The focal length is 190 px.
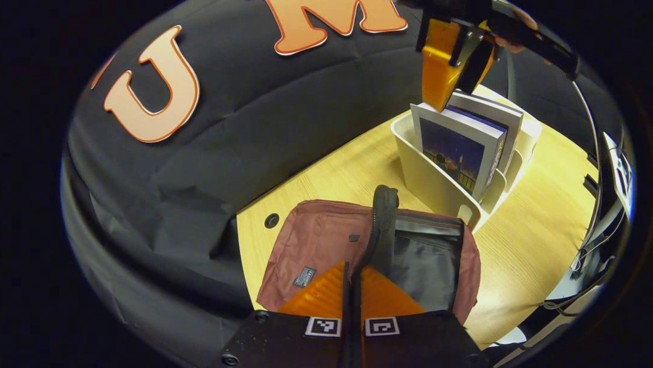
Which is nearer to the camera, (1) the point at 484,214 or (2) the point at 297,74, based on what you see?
(1) the point at 484,214

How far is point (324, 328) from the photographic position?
0.193 ft

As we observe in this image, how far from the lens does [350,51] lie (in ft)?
1.11

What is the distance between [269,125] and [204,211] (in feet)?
1.27

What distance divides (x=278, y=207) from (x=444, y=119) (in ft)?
1.70

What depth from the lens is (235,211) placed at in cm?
61.2

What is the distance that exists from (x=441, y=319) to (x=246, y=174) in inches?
21.98

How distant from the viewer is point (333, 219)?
0.38 meters

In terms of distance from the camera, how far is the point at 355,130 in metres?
0.56

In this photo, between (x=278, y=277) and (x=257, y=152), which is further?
(x=257, y=152)

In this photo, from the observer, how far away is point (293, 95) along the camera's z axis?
0.40 meters

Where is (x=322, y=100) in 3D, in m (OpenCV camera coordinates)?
(-0.015, -0.236, 0.438)

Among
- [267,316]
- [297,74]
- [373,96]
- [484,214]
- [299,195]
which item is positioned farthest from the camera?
[299,195]

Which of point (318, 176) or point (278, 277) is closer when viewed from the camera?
point (278, 277)

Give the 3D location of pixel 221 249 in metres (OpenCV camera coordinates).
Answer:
(-0.366, 0.246, 0.548)

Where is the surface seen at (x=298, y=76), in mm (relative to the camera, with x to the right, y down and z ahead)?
(-70, -275, 366)

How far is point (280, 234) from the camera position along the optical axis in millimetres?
389

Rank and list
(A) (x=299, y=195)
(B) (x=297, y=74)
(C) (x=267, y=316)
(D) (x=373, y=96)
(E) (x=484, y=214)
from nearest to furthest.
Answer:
(C) (x=267, y=316)
(E) (x=484, y=214)
(B) (x=297, y=74)
(D) (x=373, y=96)
(A) (x=299, y=195)

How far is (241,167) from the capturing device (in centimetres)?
49.8

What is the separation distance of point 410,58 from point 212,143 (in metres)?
0.58

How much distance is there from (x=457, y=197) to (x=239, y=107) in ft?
1.59

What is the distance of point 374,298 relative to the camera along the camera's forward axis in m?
0.09

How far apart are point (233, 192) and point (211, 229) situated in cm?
17.0
